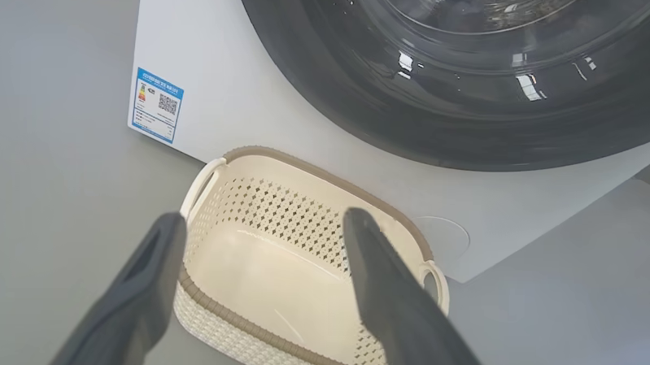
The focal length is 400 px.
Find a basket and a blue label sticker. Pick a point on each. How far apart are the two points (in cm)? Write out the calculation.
Basket: pixel (276, 347), depth ≈ 32.4 cm
Blue label sticker: pixel (157, 105), depth ≈ 52.0 cm
Gap across the image ≈ 27.1 cm
Depth gap = 52.0 - 32.4 = 19.6 cm
Straight-line distance = √(gap across the image² + depth gap²) = √(27.1² + 19.6²) = 33.4 cm
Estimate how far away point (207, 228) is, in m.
0.498
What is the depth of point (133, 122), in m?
0.556
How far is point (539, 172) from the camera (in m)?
0.439
